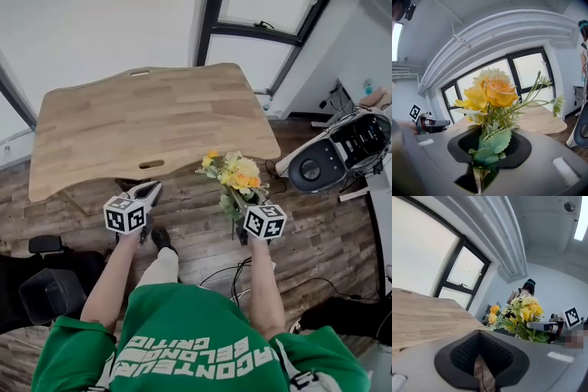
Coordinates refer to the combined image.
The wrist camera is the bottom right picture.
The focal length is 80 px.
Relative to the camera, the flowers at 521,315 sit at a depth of 0.24 m.
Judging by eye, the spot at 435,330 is 0.39 m from the camera.
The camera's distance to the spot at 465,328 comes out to 0.60 m.
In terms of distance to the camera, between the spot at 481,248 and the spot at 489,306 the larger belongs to the spot at 489,306.
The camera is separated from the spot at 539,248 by 2.24 m.
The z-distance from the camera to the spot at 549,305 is 1.96 m.
